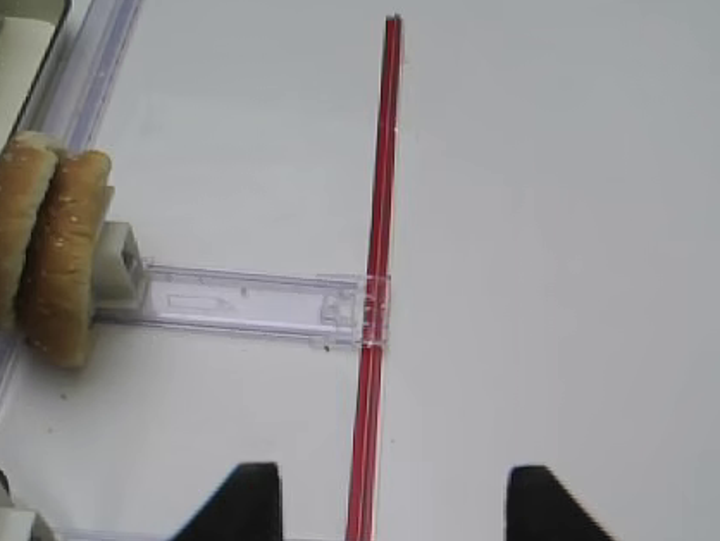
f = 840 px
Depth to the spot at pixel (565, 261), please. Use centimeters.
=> 43.1 cm.
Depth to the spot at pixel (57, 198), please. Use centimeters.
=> 33.2 cm.
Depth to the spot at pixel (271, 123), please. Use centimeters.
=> 47.8 cm.
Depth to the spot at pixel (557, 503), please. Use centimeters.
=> 10.1 cm.
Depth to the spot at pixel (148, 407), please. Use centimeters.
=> 36.9 cm.
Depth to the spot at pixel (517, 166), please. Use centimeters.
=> 46.9 cm.
